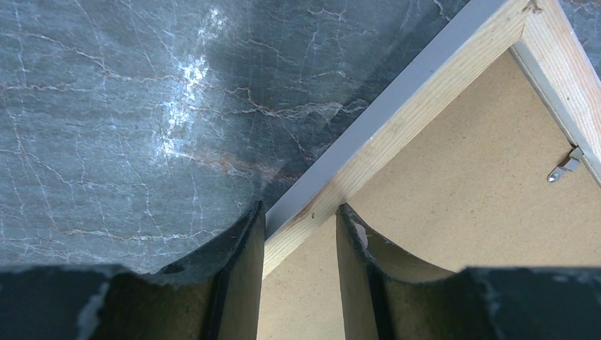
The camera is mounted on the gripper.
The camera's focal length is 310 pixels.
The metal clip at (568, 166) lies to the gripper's right.
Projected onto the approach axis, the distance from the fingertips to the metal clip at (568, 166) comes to 0.7 in.
